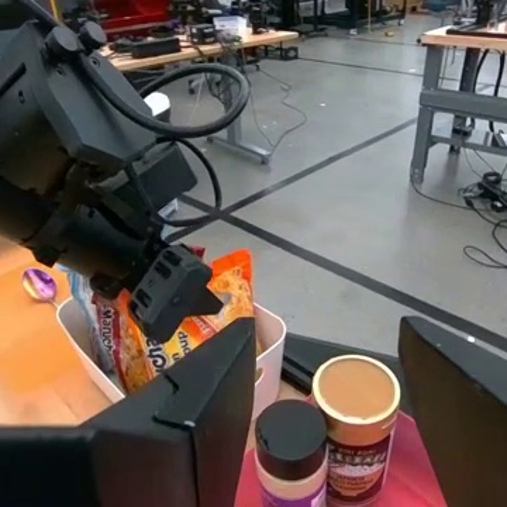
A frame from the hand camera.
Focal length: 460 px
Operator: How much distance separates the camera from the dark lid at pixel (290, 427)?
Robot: about 28.0 centimeters
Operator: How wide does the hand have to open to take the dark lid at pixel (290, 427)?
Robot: about 4.1 centimeters
